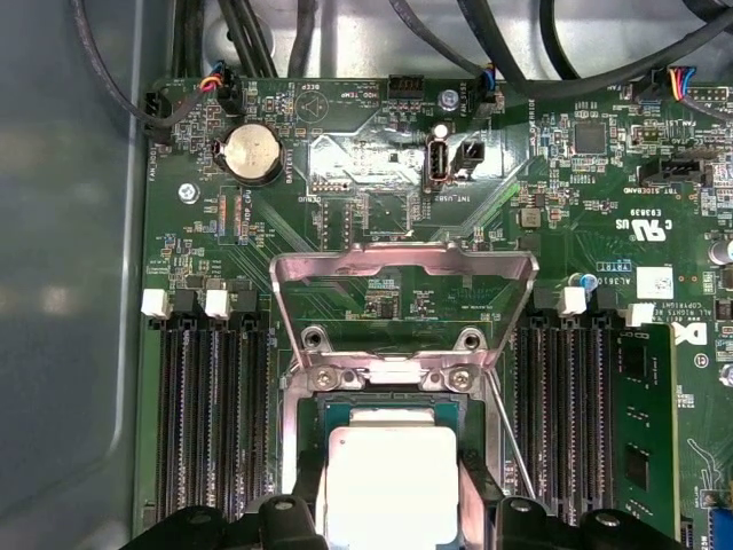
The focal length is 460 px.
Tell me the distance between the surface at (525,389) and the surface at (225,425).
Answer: 105 millimeters
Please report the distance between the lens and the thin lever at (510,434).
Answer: 156 millimeters
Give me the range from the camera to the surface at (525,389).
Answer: 157 millimeters
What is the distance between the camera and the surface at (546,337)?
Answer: 157 millimeters
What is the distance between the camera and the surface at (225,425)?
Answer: 158 millimeters
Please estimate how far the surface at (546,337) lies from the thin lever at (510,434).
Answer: 36 millimeters
